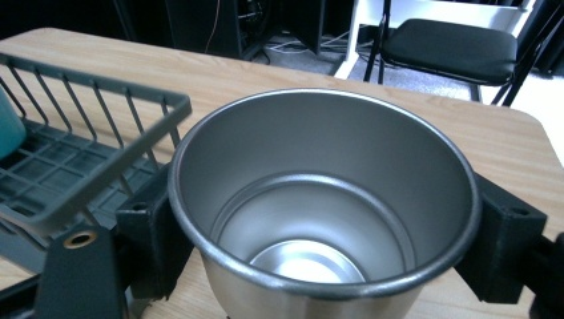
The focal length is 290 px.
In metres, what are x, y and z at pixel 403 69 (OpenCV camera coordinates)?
(0.728, -0.537, 1.702)

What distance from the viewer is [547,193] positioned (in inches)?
9.33

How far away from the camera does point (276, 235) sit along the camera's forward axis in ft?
0.42

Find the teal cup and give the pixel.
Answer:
(9, 129)

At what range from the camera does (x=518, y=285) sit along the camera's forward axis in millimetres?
69

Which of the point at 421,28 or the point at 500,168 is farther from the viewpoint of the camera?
the point at 421,28

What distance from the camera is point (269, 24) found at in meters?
1.91

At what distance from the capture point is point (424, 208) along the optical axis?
0.09 metres

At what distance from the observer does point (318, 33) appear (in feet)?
5.01

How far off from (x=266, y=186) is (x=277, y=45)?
206.0 cm

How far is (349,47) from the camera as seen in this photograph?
167.8 cm

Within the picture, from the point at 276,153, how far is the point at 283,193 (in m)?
0.02

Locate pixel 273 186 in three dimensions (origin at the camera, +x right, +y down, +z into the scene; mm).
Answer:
(-3, 11, 122)

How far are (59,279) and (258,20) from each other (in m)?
1.96

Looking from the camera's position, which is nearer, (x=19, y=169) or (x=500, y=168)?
(x=19, y=169)

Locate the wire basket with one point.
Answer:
[100,133]

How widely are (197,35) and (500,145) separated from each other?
1.48 metres

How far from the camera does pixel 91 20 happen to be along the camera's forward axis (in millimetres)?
1295

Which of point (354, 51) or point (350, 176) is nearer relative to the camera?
point (350, 176)
